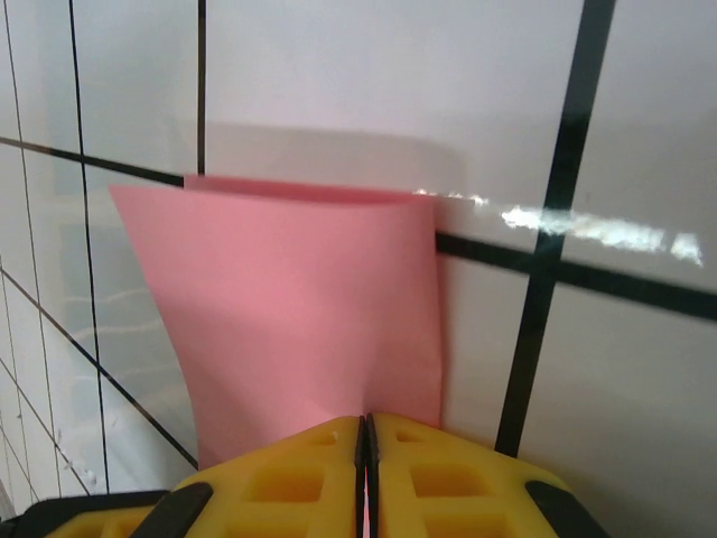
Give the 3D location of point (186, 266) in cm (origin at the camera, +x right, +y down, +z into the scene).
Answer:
(-5.1, -0.2, 13.2)

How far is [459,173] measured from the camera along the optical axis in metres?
0.074

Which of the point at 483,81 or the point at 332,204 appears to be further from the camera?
the point at 332,204

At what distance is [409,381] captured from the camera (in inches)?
3.44

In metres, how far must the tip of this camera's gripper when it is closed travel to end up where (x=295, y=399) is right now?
0.027

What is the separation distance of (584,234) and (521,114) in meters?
0.020

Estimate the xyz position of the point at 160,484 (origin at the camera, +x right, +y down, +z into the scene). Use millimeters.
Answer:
(-84, 89, 186)

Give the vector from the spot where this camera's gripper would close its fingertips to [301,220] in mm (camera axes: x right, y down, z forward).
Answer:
(-14, -46, 3)

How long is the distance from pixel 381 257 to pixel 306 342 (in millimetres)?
33

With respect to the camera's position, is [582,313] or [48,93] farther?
[48,93]

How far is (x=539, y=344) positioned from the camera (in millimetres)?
69

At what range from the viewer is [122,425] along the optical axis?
20.7 centimetres

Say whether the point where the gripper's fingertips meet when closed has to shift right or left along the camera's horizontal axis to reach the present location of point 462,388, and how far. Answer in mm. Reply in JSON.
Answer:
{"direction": "right", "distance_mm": 17}

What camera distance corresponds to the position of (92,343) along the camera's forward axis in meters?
0.219

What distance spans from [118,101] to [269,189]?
0.093 metres

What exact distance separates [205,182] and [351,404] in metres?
0.075

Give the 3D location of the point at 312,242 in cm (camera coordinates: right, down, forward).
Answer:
(-1.0, -0.7, 9.5)

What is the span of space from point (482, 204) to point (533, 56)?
0.023m

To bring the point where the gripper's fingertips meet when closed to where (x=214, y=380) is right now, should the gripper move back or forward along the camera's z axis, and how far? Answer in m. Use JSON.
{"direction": "forward", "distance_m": 0.045}

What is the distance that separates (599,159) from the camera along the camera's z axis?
0.197 feet

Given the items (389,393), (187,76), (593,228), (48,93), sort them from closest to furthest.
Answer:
1. (593,228)
2. (389,393)
3. (187,76)
4. (48,93)

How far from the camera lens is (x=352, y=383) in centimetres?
9.7

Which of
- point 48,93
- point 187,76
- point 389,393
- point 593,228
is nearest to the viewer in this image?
point 593,228

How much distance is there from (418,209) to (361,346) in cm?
3.2

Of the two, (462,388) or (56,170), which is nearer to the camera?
(462,388)

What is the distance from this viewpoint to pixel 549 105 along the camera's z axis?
0.207 feet

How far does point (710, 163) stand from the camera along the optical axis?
0.172ft
